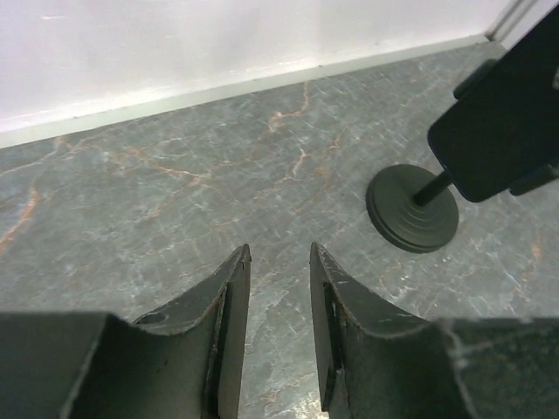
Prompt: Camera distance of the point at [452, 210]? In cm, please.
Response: 40.2

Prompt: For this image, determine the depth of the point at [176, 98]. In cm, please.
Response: 41.2

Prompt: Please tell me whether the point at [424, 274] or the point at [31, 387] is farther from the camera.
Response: point at [424, 274]

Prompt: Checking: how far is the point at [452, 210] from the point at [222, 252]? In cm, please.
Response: 27.0

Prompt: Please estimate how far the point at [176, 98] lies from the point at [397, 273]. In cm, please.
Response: 32.7

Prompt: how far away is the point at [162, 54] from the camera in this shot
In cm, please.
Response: 37.6

